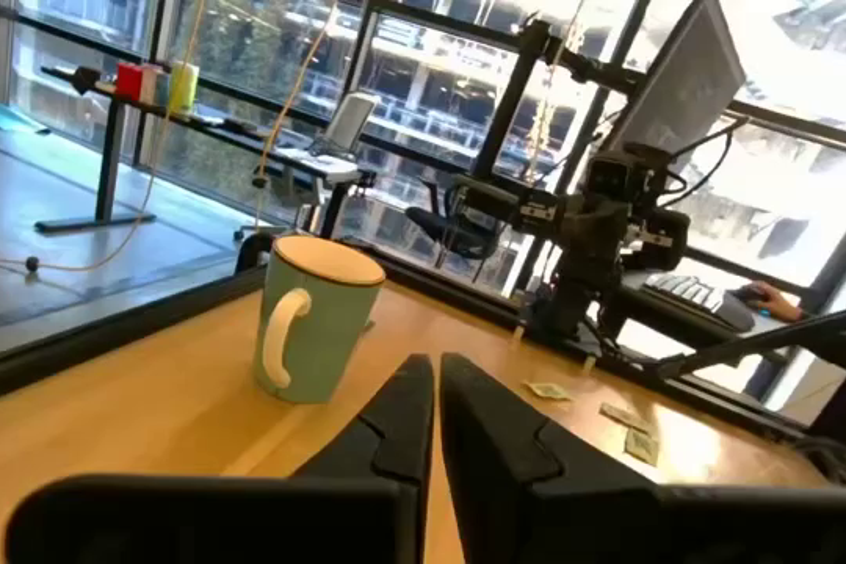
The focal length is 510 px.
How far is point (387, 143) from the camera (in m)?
3.426
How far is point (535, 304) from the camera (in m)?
0.804
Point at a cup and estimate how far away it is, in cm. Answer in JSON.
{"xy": [323, 276], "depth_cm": 37.7}
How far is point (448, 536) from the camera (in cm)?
33.7
